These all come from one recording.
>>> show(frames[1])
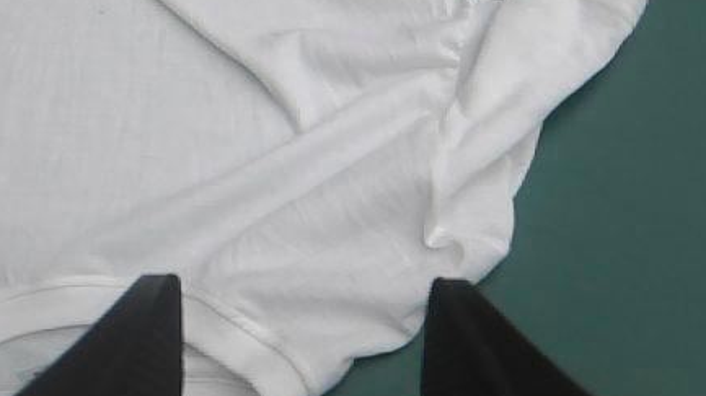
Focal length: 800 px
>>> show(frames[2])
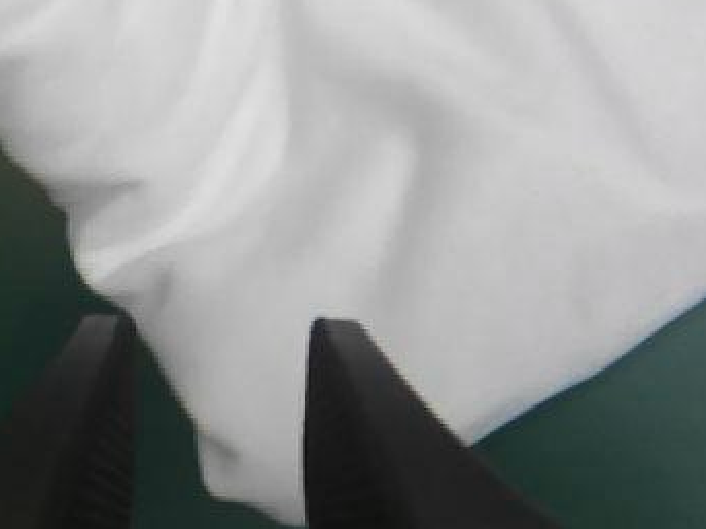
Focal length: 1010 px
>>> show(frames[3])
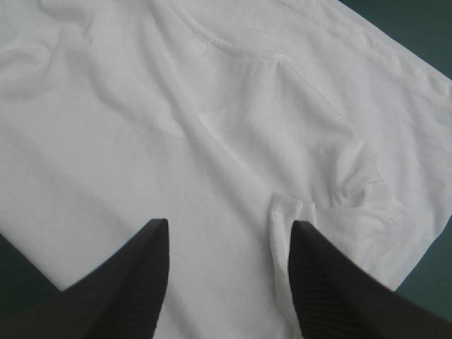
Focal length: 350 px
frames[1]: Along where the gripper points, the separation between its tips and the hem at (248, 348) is 190 mm.
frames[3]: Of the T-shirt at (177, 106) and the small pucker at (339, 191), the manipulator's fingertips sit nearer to the small pucker.
